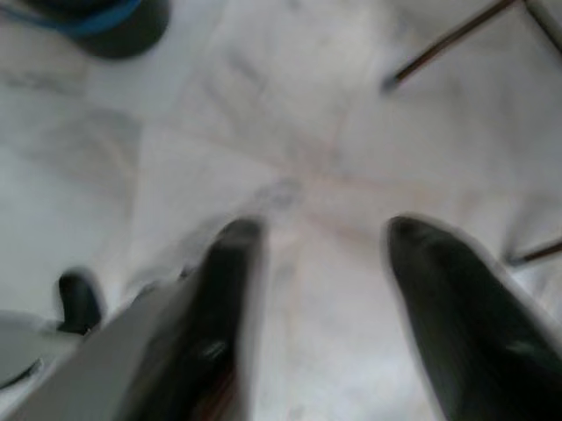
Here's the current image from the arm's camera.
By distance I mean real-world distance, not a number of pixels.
Query: Please determine how far apart pixel x=517, y=253 and pixel x=229, y=152 are. No need to be exact.
Result: 0.64 m.
Query: For this image, determine the depth of pixel x=136, y=143. No need to be exact.
Result: 0.71 m.
Query: Along the viewing direction, how far away is pixel x=517, y=253? No need to be exact.
Result: 0.74 m.
Query: What distance is there between pixel x=173, y=94 and pixel x=221, y=35? No need to be exact.
Result: 0.15 m.
Query: How far is pixel x=136, y=143 located from pixel x=358, y=346? No need to be exact.
Result: 0.59 m.
Query: Work out how far pixel x=229, y=152 is from the camera's viewpoint. No need to be exact.
Result: 0.71 m.
Query: How far back from the lens is pixel x=147, y=162? No need to be exact.
Result: 0.70 m.
